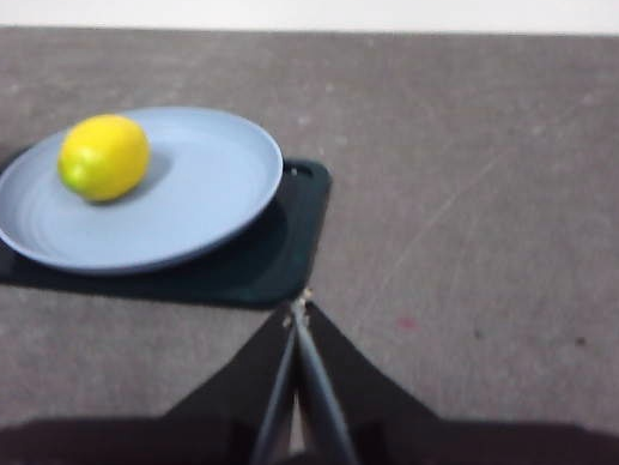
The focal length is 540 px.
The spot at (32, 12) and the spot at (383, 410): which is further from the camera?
the spot at (32, 12)

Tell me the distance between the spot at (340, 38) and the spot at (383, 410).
677 millimetres

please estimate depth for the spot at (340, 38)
699 millimetres

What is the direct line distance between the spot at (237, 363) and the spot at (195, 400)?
13 millimetres

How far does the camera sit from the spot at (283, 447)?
105 millimetres

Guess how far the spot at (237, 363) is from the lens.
97 millimetres

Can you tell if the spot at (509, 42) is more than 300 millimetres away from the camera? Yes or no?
yes

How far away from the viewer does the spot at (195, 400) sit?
86 millimetres

